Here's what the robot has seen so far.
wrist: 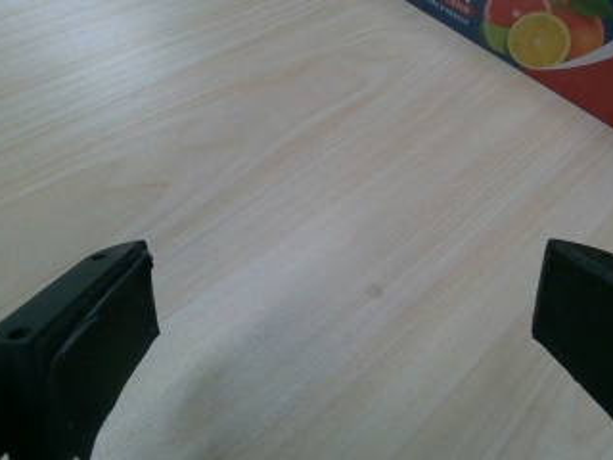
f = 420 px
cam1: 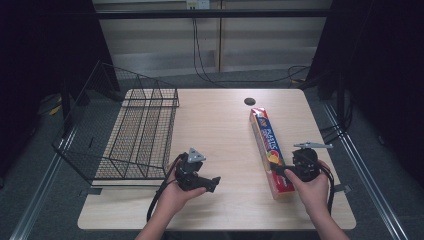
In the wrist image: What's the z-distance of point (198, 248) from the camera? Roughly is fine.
158 mm.
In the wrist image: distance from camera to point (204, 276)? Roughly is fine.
153 mm.
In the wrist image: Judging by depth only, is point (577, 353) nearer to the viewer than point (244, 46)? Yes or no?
Yes.
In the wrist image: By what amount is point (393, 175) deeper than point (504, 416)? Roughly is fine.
44 mm.
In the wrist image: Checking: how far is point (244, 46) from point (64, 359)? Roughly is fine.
192 mm.
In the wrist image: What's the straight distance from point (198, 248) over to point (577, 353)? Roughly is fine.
123 mm.
